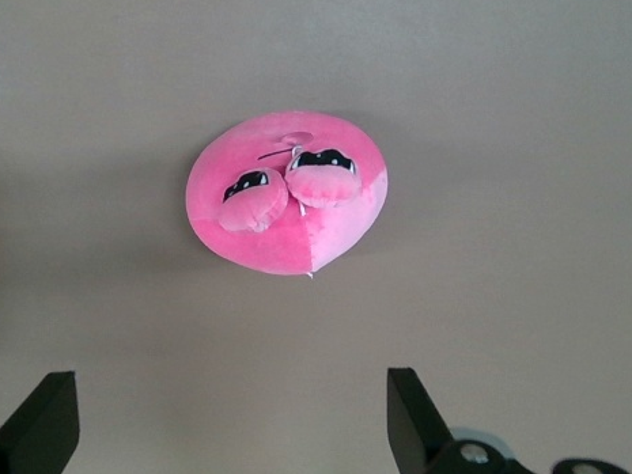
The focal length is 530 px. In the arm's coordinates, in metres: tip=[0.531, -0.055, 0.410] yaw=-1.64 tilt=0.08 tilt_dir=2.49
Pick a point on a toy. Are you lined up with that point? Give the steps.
Toy: pixel (287, 189)
Spot straight below the gripper: (264, 209)
Gap right in the picture: about 0.018 m
Gap up in the picture: about 0.013 m
Picture right, in the arm's axes = (cos(yaw), sin(yaw)) = (cos(-1.64), sin(-1.64)) = (-0.069, -0.998)
Picture up, in the arm's axes = (-sin(yaw), cos(yaw)) = (0.998, -0.069)
Move = gap right * picture right + gap up * picture up = 0.018 * (-0.069, -0.998) + 0.013 * (0.998, -0.069) = (0.012, -0.019) m
Target = tip + move = (0.531, -0.055) + (0.012, -0.019) = (0.543, -0.074) m
Distance to move = sqrt(0.012^2 + (-0.019)^2) = 0.022 m
Lined up (within 0.02 m)? 0.022 >= 0.02, so no
